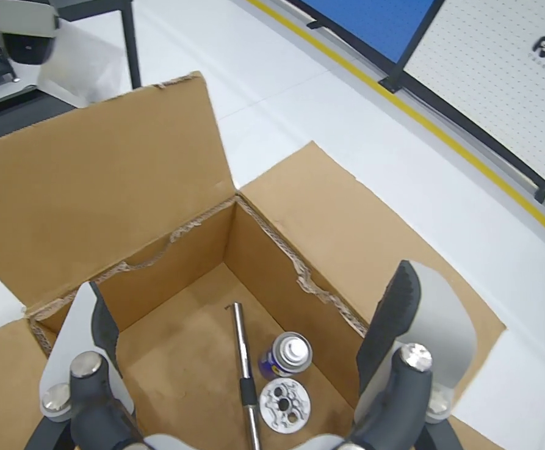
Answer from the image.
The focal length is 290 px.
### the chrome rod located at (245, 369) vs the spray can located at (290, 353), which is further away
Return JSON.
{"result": "chrome rod"}

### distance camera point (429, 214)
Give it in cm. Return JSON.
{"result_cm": 150.0}

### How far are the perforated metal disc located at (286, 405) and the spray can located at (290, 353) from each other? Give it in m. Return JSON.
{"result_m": 0.070}

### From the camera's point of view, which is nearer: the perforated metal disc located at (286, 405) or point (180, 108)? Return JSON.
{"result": "point (180, 108)"}

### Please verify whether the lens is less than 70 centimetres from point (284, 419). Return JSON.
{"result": true}

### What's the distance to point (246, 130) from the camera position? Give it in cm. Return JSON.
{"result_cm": 153.1}

